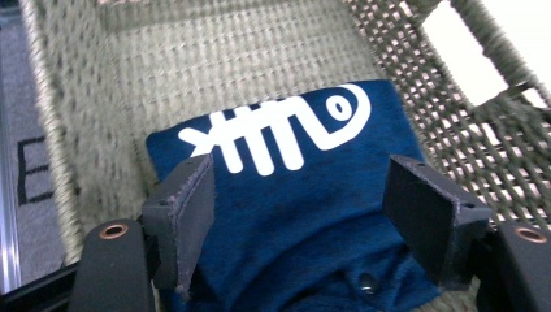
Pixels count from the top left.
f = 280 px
3D distance between the basket near (98,111) and the garment near (293,195): 137 mm
camera-to-spot at (52,77) distance: 133 mm
d(the spot at (0,116), the spot at (52,77)): 254 mm
depth reading for the basket near (98,111): 179 mm
